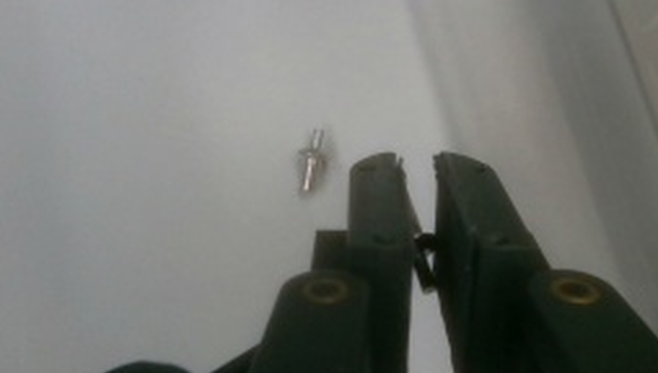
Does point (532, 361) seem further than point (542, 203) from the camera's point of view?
No

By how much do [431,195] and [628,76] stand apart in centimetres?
7.1

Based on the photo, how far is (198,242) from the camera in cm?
15.4

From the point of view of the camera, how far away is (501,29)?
0.165 meters

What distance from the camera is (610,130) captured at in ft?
0.520

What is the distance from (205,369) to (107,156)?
0.209ft

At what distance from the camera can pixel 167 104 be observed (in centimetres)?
16.2

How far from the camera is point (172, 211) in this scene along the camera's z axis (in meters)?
0.156

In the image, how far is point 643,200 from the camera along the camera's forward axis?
0.507ft

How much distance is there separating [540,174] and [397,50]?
0.180ft

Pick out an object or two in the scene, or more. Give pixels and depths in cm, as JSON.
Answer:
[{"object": "screw", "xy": [312, 164], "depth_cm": 15.7}]

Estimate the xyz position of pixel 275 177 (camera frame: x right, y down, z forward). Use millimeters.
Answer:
(-14, -3, 158)

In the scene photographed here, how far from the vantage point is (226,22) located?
0.548 feet

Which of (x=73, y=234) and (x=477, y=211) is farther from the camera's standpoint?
(x=73, y=234)

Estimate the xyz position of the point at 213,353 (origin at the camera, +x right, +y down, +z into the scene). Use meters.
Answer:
(-0.029, 0.043, 0.149)

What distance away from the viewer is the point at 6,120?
0.162 meters

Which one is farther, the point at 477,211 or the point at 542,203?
the point at 542,203

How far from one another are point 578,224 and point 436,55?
2.48 inches
